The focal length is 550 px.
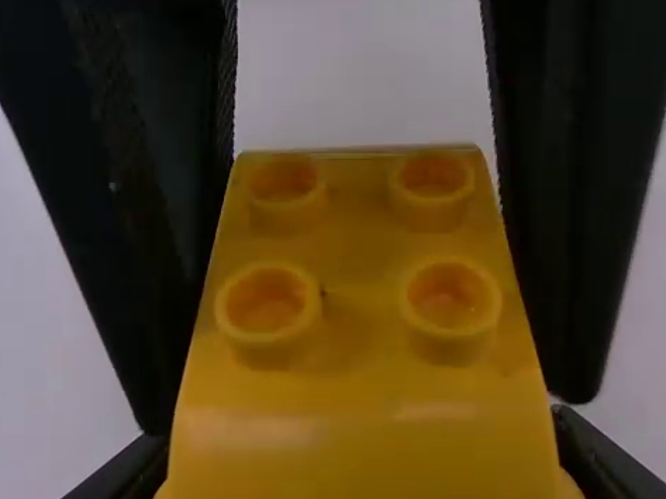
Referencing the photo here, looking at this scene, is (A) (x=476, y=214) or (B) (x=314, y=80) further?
(B) (x=314, y=80)

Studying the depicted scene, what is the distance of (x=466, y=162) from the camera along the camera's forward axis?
7.3 cm

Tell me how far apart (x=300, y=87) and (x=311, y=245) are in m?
0.133

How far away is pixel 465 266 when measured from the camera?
6.0 centimetres

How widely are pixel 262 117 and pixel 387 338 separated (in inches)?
5.28

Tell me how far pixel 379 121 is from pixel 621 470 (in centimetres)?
12.8

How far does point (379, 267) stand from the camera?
0.066 meters

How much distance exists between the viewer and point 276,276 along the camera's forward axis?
6.1cm

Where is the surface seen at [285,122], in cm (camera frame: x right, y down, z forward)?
(-1.5, -4.0, 17.7)

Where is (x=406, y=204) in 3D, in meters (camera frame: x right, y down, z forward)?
(0.009, -0.006, 0.069)

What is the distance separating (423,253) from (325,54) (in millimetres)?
156

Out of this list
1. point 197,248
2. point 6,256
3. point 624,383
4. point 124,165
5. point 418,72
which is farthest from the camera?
point 418,72

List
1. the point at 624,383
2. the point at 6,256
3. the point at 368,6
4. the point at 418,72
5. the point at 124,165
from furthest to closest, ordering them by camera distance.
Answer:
the point at 368,6 → the point at 418,72 → the point at 6,256 → the point at 624,383 → the point at 124,165

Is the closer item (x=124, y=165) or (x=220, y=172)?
(x=124, y=165)

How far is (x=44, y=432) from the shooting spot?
113 mm

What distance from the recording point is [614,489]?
0.065 meters

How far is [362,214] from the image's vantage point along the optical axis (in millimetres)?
71

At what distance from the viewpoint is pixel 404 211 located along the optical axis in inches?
2.72

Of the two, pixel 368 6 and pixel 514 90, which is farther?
pixel 368 6

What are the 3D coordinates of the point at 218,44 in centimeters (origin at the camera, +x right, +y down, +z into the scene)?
(-1.8, -3.3, 8.8)

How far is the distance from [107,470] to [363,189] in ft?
0.163

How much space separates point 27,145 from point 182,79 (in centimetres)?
2.8

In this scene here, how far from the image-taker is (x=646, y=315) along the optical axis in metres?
0.119
